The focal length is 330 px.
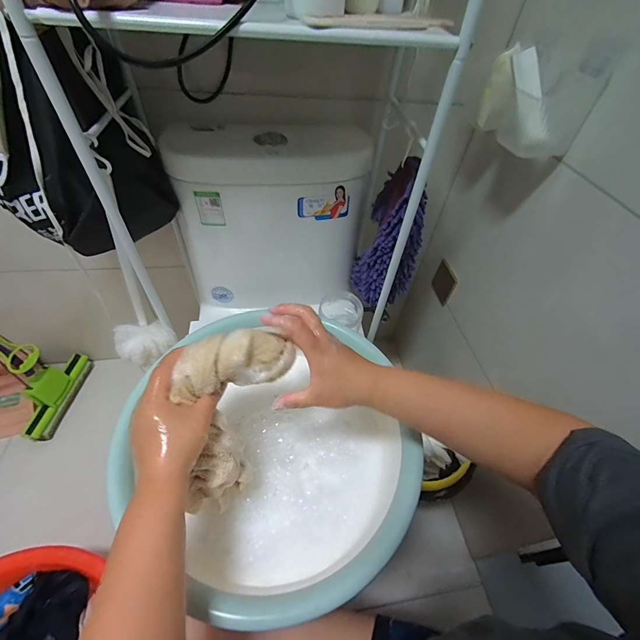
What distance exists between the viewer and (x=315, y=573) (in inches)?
14.99

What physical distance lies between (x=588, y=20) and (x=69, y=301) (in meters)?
1.380

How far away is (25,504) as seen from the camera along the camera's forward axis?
90.2cm

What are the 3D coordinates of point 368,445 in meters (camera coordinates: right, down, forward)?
(0.071, 0.186, 0.491)

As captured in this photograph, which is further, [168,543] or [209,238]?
[209,238]

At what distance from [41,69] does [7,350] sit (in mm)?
793

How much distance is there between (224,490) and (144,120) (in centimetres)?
64.4

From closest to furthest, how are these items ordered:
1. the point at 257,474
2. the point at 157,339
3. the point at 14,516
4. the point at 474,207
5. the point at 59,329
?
the point at 257,474 → the point at 157,339 → the point at 474,207 → the point at 14,516 → the point at 59,329

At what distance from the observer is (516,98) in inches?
19.32

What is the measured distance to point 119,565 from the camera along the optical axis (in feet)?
0.818

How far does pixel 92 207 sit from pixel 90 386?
82.7 cm

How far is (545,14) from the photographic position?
54.4 cm

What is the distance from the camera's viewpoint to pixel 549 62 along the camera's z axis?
1.769 feet

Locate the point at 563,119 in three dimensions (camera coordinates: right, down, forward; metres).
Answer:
(0.389, -0.321, 0.529)

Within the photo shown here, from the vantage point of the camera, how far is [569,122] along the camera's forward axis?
516 millimetres

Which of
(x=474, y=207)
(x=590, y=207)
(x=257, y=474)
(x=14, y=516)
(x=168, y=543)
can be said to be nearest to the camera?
(x=168, y=543)

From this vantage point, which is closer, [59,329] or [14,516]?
[14,516]

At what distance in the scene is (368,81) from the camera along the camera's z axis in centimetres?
62.6

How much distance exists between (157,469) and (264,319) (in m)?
0.170

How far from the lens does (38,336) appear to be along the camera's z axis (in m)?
1.045

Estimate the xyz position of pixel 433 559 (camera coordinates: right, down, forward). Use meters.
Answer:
(0.297, 0.627, 0.868)

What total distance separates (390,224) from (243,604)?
22.78 inches

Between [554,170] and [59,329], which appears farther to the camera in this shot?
[59,329]
